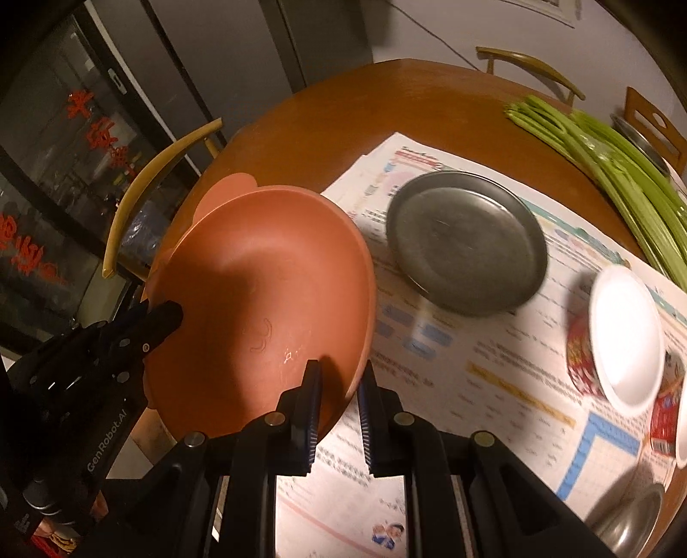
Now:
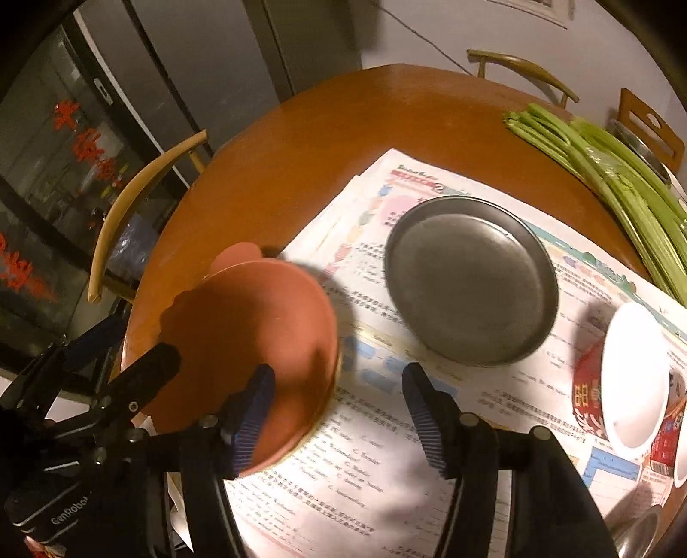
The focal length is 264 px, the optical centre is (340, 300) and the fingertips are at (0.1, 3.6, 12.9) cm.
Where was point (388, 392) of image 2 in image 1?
[387, 337]
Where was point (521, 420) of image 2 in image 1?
[514, 372]
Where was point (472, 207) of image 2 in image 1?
[467, 182]
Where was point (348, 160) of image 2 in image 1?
[356, 142]
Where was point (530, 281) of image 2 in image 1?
[522, 247]
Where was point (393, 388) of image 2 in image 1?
[392, 334]
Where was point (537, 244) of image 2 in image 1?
[529, 216]
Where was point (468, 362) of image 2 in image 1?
[463, 312]
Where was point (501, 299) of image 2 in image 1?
[494, 261]
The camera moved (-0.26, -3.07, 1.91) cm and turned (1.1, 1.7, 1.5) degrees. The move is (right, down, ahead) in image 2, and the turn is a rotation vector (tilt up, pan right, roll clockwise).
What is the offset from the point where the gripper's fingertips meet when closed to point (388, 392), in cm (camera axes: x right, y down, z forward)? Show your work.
Match in image 1: (387, 337)
Lens distortion: too large to triangulate
Depth by eye ≈ 16.1 cm
Right of the camera ≈ 3.1 cm
Down from the camera ≈ 6.0 cm
Offset = (right, down, depth) - fingertips = (3.1, 6.0, 16.1) - (0.1, 3.6, 12.9) = (3.0, 2.4, 3.2) cm
Between the fingers? no
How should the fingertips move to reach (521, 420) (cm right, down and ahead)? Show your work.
Match in image 1: (514, 372)
Lens distortion: too large to triangulate
Depth by eye ≈ 13.5 cm
Right of the camera ≈ 12.3 cm
Down from the camera ≈ 8.2 cm
Offset = (right, down, depth) - fingertips = (12.3, 8.2, 13.5) - (0.1, 3.6, 12.9) = (12.2, 4.6, 0.6) cm
Between the fingers? no
